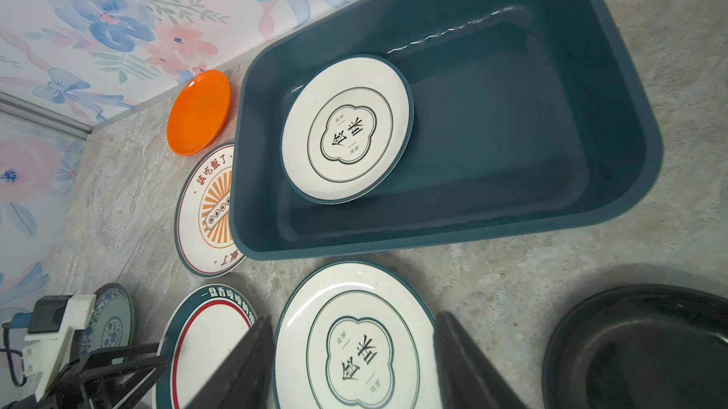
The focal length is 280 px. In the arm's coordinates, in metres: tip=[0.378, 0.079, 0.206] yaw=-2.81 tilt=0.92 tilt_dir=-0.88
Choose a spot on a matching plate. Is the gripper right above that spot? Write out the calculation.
Matching plate: at (351, 350)
Going straight down, the gripper lands at: (439, 308)
Gap right in the image ≈ -0.088 m
Gap up in the image ≈ -0.037 m
Image right, in the arm's axes = (cos(yaw), sin(yaw)) = (cos(-2.81), sin(-2.81)) = (-0.946, -0.326)
Image up, in the arm's axes = (-sin(yaw), cos(yaw)) = (0.326, -0.946)
Move = gap right × image right + gap up × image up = -0.088 × (-0.946, -0.326) + (-0.037) × (0.326, -0.946) = (0.071, 0.064) m
Target = tip + move = (0.378, 0.079) + (0.071, 0.064) = (0.449, 0.143) m
Distance to move = √(0.071² + 0.064²) = 0.096 m
Lined up (within 0.02 m)? 0.096 ≥ 0.02, so no
